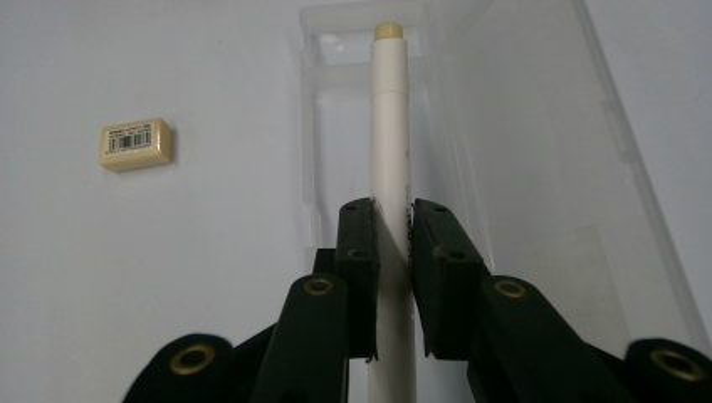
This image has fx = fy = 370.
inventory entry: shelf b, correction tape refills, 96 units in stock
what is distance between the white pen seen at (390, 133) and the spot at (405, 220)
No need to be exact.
It comes to 2 cm.
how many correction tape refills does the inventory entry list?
it lists 96 units.
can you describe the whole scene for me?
a black gripper is holding a white pen with a yellowish end over a clear plastic case. a small cream-colored block with a barcode label sits to the left on a plain pale surface.
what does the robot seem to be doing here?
putting a pen in or taking it from a clear case
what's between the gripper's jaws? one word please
pen
